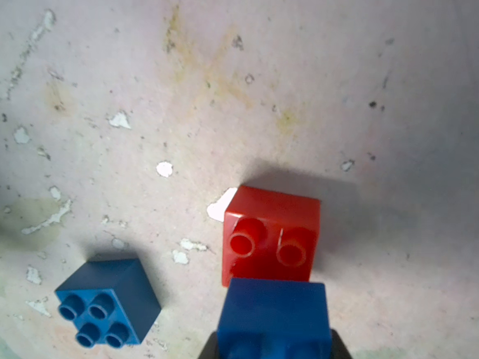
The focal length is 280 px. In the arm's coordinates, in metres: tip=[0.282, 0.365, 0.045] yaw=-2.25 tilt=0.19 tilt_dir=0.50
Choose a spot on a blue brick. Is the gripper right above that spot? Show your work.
Blue brick: at (272, 313)
Where the gripper would land: (268, 340)
Error right in the image ≈ 0.002 m
Error up in the image ≈ 0.020 m
Image right, in the arm's axes = (cos(yaw), sin(yaw)) = (cos(-2.25), sin(-2.25)) = (-0.628, -0.778)
Image up, in the arm's axes = (-sin(yaw), cos(yaw)) = (0.778, -0.628)
Move = error right × image right + error up × image up = 0.002 × (-0.628, -0.778) + 0.020 × (0.778, -0.628) = (0.014, -0.014) m
Goal = tip + move = (0.282, 0.365) + (0.014, -0.014) = (0.296, 0.351) m
Length of the move = √(0.014² + (-0.014)²) = 0.01980 m
Lined up (within 0.02 m)? 0.01980 < 0.02, so yes
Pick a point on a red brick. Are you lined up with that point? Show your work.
Red brick: at (272, 237)
Where the gripper would land: (268, 340)
Error right in the image ≈ -0.001 m
Error up in the image ≈ 0.033 m
Image right, in the arm's axes = (cos(yaw), sin(yaw)) = (cos(-2.25), sin(-2.25)) = (-0.628, -0.778)
Image up, in the arm's axes = (-sin(yaw), cos(yaw)) = (0.778, -0.628)
Move = error right × image right + error up × image up = -0.001 × (-0.628, -0.778) + 0.033 × (0.778, -0.628) = (0.026, -0.020) m
Goal = tip + move = (0.282, 0.365) + (0.026, -0.020) = (0.308, 0.345) m
Length of the move = √(0.026² + (-0.020)²) = 0.033 m
Lined up (within 0.02 m)? 0.033 ≥ 0.02, so no
